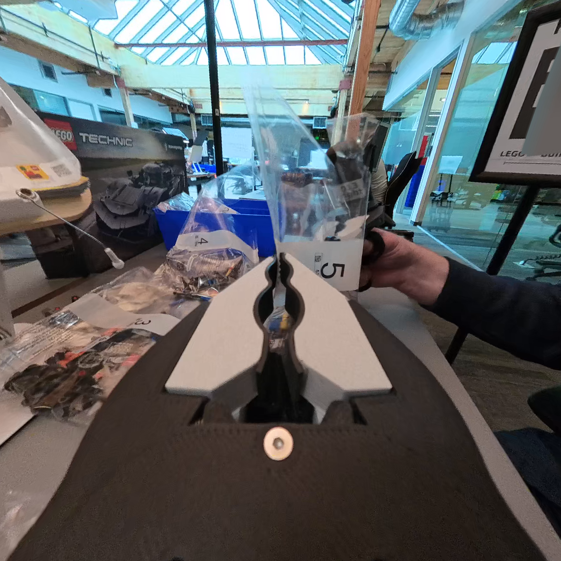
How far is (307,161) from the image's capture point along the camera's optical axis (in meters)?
0.150

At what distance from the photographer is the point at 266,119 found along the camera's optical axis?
5.02 inches

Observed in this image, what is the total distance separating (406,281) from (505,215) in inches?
191.89

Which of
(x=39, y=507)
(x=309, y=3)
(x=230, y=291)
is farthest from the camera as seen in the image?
(x=309, y=3)

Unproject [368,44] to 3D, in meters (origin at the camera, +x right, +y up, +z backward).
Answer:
(1.156, 3.086, -3.079)

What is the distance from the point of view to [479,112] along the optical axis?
2.929 m

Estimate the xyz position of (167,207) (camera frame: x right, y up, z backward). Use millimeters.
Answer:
(-264, 170, -548)

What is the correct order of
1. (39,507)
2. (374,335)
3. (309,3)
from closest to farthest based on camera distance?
(374,335), (39,507), (309,3)

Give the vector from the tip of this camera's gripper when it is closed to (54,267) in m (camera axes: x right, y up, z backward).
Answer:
(-0.404, 0.008, -0.269)

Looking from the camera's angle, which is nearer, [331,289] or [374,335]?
[374,335]

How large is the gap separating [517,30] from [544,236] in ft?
7.985

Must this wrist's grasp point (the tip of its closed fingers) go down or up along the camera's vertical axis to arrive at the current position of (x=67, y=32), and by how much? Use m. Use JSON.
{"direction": "up", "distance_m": 5.199}

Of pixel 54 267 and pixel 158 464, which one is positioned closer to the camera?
pixel 158 464

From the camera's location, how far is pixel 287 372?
0.217 metres

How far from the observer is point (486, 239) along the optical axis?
3.343 m

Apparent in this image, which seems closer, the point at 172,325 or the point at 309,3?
the point at 172,325

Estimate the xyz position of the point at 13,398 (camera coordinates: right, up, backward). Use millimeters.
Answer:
(-247, -110, -218)

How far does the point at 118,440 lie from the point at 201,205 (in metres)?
0.488

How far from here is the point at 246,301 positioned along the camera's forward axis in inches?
3.72

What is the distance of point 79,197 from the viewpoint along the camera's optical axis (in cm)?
25.4

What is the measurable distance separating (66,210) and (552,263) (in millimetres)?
3780

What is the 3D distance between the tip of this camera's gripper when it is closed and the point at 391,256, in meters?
0.221

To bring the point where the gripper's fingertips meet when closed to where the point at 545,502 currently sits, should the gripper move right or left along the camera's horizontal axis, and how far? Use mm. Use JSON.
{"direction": "right", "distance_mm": 278}

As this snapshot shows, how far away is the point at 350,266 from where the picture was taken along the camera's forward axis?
0.186 metres

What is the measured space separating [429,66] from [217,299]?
6046 mm

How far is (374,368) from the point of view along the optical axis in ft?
0.226

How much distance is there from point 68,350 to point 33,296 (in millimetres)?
207
